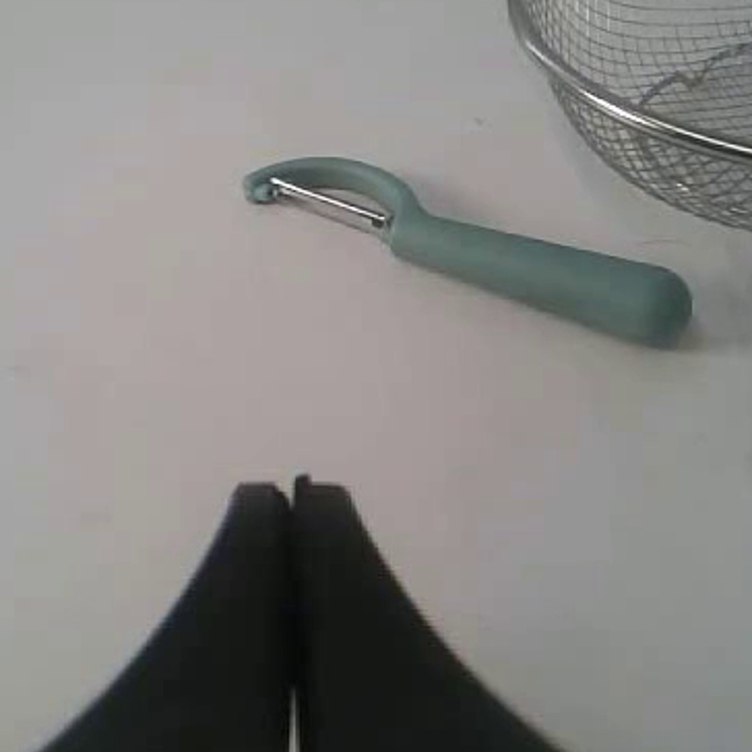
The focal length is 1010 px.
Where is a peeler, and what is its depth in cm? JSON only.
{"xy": [496, 251], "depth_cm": 32.4}
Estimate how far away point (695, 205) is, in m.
0.361
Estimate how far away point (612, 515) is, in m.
0.266
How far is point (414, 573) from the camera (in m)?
0.258
